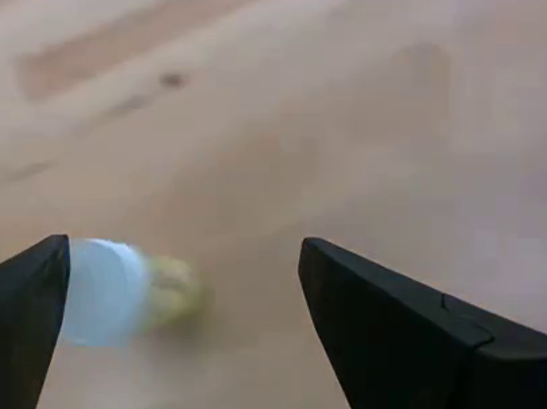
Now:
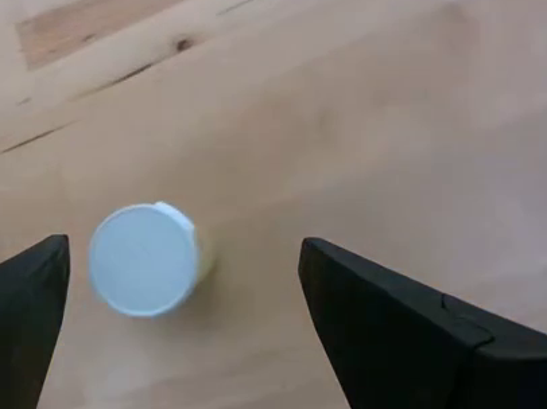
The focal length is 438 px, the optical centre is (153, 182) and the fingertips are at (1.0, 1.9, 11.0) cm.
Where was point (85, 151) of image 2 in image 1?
[78, 182]
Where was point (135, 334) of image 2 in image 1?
[125, 361]
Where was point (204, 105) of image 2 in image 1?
[193, 138]
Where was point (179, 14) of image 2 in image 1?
[170, 51]
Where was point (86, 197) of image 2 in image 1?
[78, 226]
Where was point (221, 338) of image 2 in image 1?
[212, 360]
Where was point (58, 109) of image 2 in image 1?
[53, 142]
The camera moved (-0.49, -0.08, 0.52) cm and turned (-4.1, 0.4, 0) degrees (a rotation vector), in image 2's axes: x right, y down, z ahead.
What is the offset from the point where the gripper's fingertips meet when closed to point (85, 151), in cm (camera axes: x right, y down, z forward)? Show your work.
Match in image 1: (78, 182)
Lens distortion: small
With the camera's turn undone = (78, 182) rotated by (4.1, -0.4, 0) degrees = (75, 151)
Disparity in x = 75 − 85 = -10 px
Pixels from centre = 75 − 153 = -78 px
Depth = (focal length × move right − pixels from centre × move ahead) / disparity = (438 × (-0.49) − (-78) × 0.52) / (-10) = (-214.62 − (-40.56)) / (-10) = -174.06 / (-10) = 17.4 cm
Right of the camera = (x − centre x) × depth / focal length = (85 − 153) × 17.4 / 438 = -2.7 cm
Down from the camera = (y − centre y) × depth / focal length = (151 − 182) × 17.4 / 438 = -1.2 cm
From the fingertips = (right, down, depth) − fingertips = (-2.7, -1.2, 17.4) − (1.0, 1.9, 11.0) = (-3.7, -3.1, 6.4) cm
Between the fingers? no
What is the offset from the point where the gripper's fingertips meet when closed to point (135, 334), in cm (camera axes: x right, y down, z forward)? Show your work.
Match in image 1: (125, 361)
Lens distortion: small
With the camera's turn undone = (125, 361) rotated by (4.1, -0.4, 0) degrees = (123, 325)
Disparity in x = 123 − 135 = -12 px
Pixels from centre = 123 − 153 = -30 px
Depth = (focal length × move right − pixels from centre × move ahead) / disparity = (438 × (-0.49) − (-30) × 0.52) / (-12) = (-214.62 − (-15.6)) / (-12) = -199.02 / (-12) = 16.6 cm
Right of the camera = (x − centre x) × depth / focal length = (135 − 153) × 16.6 / 438 = -0.7 cm
Down from the camera = (y − centre y) × depth / focal length = (334 − 182) × 16.6 / 438 = 5.8 cm
From the fingertips = (right, down, depth) − fingertips = (-0.7, 5.8, 16.6) − (1.0, 1.9, 11.0) = (-1.7, 3.9, 5.6) cm
Between the fingers? no
